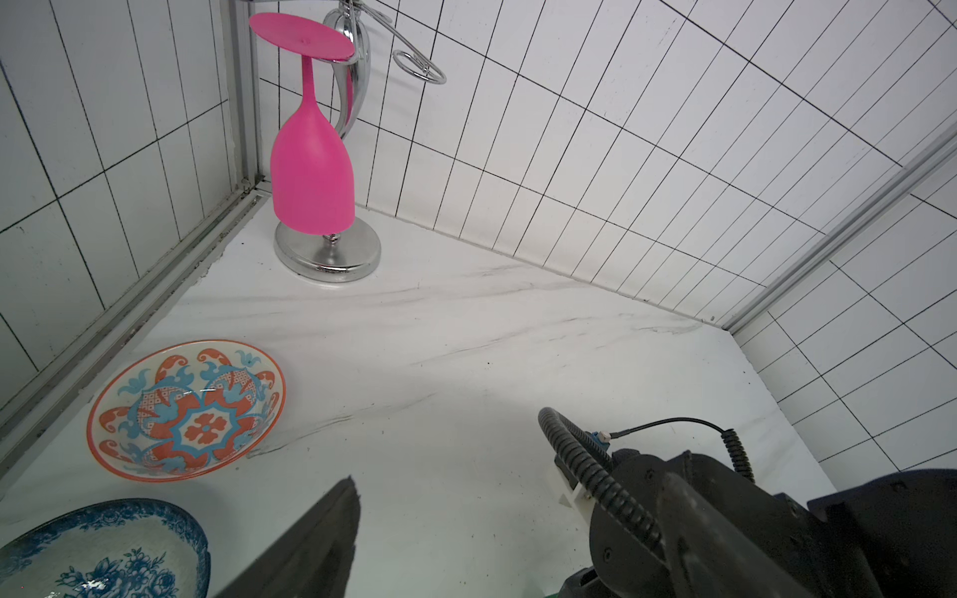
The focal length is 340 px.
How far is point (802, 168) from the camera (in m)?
0.652
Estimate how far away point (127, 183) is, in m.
0.372
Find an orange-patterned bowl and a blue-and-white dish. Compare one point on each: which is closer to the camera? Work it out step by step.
Orange-patterned bowl: pixel (191, 405), depth ≈ 31.0 cm
Blue-and-white dish: pixel (121, 549), depth ≈ 23.3 cm
Depths: 23.3 < 31.0
Closer: blue-and-white dish
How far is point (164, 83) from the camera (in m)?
0.390
